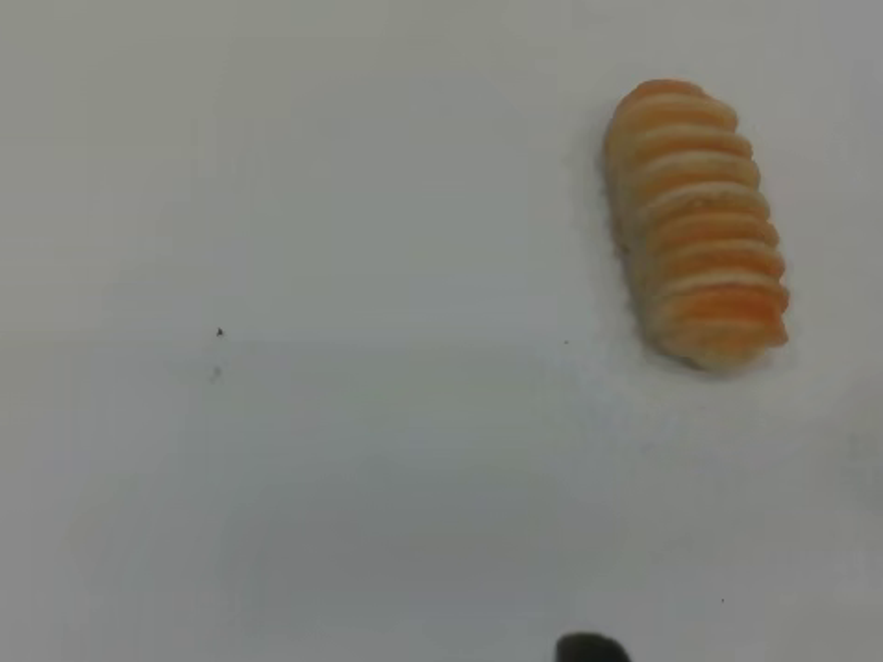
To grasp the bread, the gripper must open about 66 mm.
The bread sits 480 mm from the camera.
